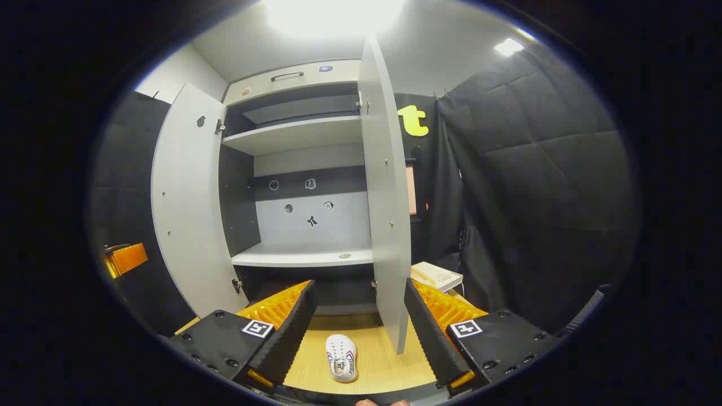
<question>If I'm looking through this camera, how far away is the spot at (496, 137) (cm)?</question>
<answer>about 62.6 centimetres</answer>
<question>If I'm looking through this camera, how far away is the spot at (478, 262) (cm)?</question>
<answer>about 71.7 centimetres</answer>
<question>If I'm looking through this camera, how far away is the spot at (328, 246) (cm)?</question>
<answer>about 64.8 centimetres</answer>
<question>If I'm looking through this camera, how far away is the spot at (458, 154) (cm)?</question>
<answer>about 75.6 centimetres</answer>
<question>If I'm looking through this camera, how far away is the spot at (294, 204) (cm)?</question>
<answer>about 74.1 centimetres</answer>
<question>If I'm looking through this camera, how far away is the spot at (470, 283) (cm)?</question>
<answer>about 71.6 centimetres</answer>
